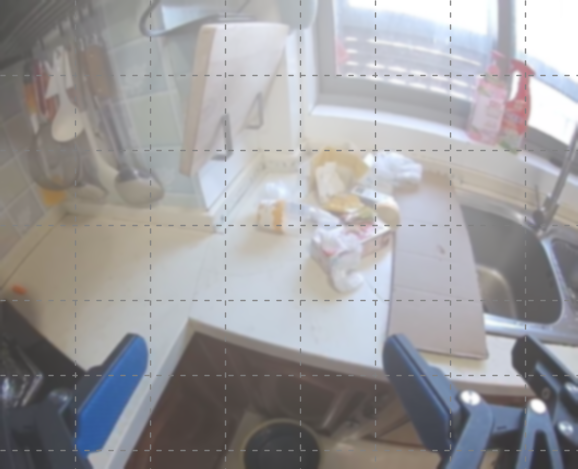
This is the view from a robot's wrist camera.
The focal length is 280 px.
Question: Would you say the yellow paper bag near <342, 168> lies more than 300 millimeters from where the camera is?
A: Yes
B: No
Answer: A

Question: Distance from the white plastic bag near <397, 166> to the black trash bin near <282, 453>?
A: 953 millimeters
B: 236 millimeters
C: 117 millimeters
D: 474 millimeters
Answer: A

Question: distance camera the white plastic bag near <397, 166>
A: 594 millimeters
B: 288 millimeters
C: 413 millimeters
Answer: A

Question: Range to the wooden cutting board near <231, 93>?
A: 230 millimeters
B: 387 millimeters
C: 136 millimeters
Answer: B

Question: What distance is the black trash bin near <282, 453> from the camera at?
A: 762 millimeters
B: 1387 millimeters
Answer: A

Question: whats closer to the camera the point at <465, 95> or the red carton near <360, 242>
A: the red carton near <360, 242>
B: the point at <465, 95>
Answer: A

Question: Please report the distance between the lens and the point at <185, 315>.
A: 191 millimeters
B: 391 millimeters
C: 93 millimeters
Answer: B

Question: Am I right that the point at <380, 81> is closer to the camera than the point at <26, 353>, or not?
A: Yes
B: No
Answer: B

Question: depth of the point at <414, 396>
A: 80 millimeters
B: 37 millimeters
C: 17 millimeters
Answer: A

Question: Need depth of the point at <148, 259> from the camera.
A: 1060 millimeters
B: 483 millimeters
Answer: B

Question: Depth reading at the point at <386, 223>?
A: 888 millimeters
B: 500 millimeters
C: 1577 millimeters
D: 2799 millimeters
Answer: B

